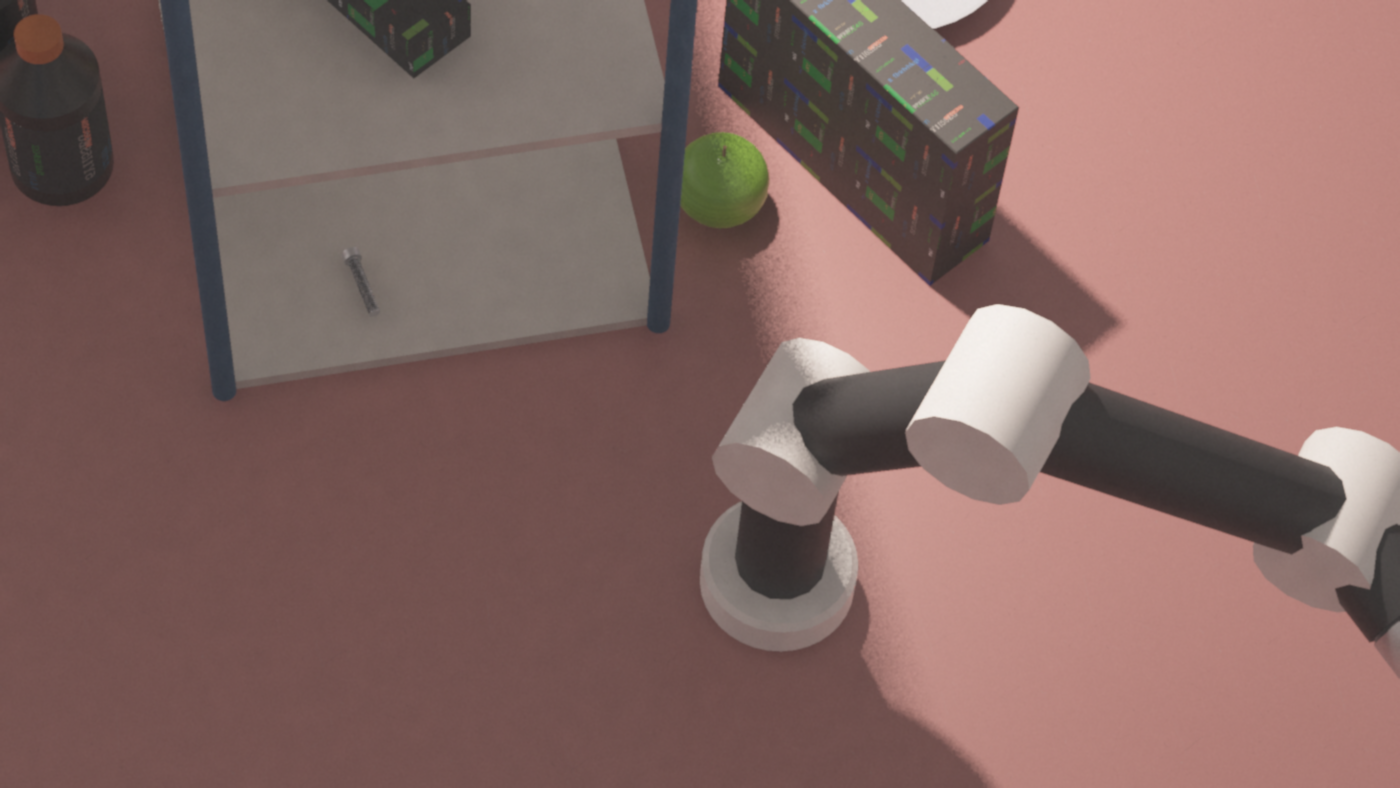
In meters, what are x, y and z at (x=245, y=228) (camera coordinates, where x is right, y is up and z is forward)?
(-0.304, 0.111, 2.368)

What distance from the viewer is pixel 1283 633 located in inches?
89.19

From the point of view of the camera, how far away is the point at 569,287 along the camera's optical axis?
2358 mm

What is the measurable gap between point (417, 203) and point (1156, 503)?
611 mm

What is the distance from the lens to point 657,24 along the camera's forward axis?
8.143ft

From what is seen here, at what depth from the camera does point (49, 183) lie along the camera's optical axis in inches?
92.77

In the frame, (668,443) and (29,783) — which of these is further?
(668,443)

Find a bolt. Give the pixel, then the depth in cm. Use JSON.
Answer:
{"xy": [360, 278], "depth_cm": 234.1}

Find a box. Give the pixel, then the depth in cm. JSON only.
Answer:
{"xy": [876, 118], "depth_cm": 230.2}

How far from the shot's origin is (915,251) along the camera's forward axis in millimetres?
2369

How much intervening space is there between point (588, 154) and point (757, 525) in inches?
14.68

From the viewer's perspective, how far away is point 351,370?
7.634 ft

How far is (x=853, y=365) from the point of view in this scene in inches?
81.84

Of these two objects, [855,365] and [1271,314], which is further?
[1271,314]

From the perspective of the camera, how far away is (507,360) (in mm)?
2338

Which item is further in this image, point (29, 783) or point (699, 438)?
point (699, 438)

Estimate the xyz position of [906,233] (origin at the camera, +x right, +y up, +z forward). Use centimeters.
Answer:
(13.8, 10.7, 236.4)

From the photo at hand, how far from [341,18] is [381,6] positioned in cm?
4.7

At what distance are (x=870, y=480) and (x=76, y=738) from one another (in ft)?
1.753
